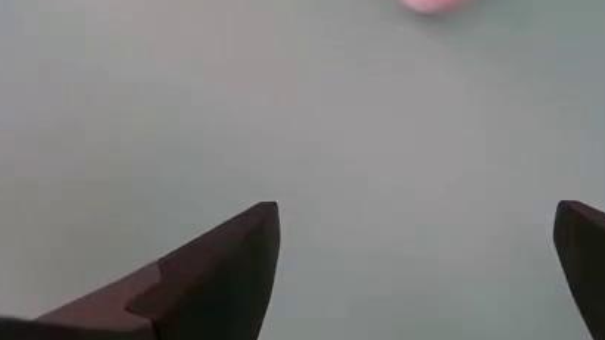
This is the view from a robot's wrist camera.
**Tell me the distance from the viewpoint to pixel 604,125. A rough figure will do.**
0.13 m.

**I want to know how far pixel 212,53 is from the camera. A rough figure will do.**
0.21 m.

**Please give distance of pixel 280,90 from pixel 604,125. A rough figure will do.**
0.11 m.

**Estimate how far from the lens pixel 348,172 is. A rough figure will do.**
0.16 m.

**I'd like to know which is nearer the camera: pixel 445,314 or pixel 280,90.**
Pixel 445,314.

